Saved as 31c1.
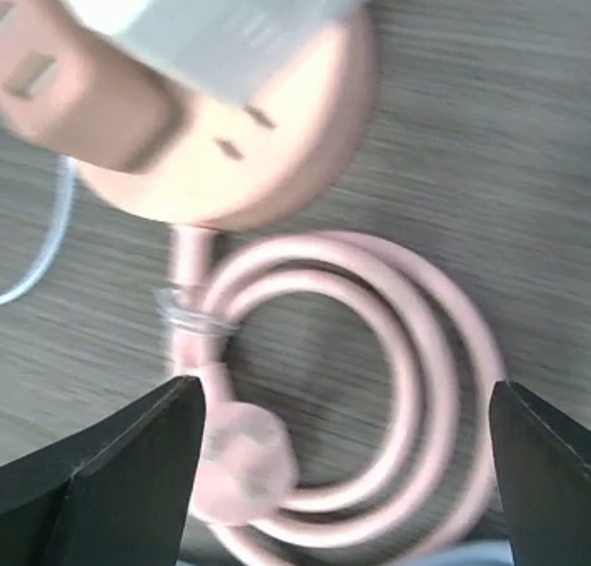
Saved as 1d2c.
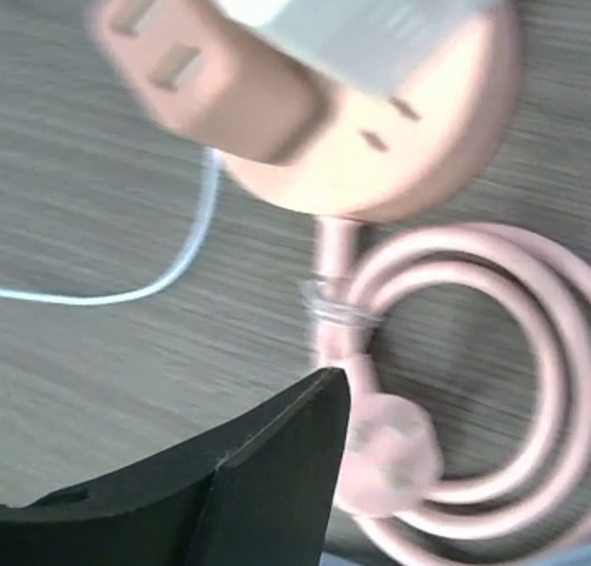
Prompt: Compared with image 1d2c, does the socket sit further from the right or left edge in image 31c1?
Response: Right.

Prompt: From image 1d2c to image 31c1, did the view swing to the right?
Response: Yes.

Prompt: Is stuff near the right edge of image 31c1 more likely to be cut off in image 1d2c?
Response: Yes.

